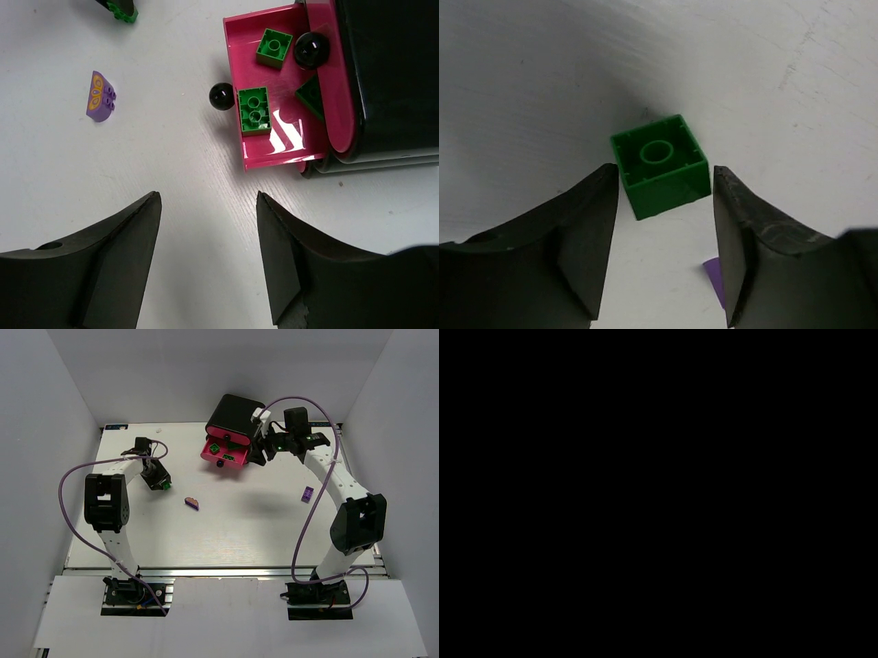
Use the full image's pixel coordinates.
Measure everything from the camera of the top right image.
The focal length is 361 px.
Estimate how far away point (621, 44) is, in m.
0.127
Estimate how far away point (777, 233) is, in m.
0.079
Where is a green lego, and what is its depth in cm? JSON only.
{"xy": [659, 166], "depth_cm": 13.3}
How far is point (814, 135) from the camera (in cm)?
19.1
